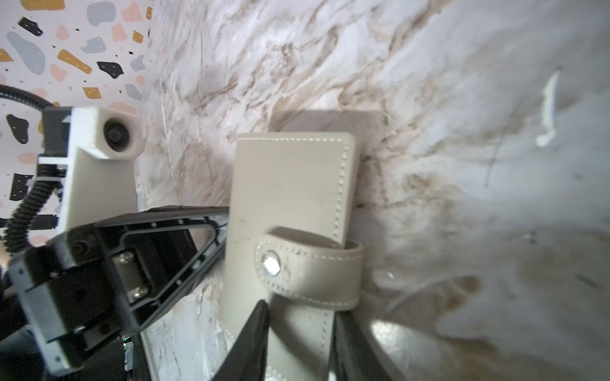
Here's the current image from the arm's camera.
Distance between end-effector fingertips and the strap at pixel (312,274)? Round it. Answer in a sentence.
Distance is 3 cm.
